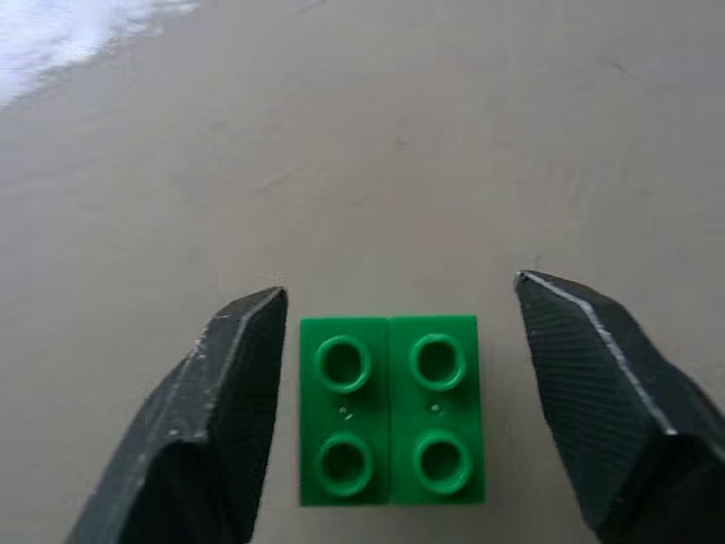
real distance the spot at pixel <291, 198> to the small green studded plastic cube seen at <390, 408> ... 6.5 cm
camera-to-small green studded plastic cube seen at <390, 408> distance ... 9.0 cm
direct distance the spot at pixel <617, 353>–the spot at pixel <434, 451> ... 4.1 cm
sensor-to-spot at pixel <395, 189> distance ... 12.5 cm
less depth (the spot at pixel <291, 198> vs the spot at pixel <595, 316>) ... the spot at pixel <595, 316>
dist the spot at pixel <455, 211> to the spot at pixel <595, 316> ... 5.8 cm
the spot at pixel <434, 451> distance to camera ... 8.8 cm
